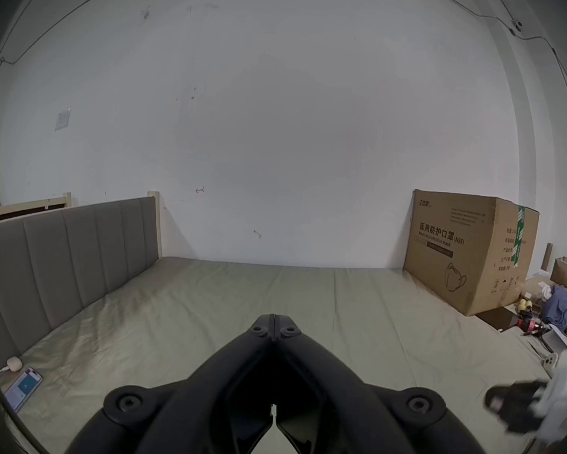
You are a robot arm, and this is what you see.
- checking depth order, pixel (174, 287) or pixel (434, 177) nearer the camera?
- Pixel (174, 287)
- checking depth order, pixel (218, 317) or pixel (111, 128) nearer the camera?
- Pixel (218, 317)
- checking depth order, pixel (141, 236) or pixel (186, 149) nearer the camera?
- Pixel (141, 236)
- How far does the camera sit from pixel (234, 89)? (Unit: meters)
- 0.986 m
- How far is pixel (218, 317) located from pixel (234, 89)? (Unit: meters)
- 1.112 m
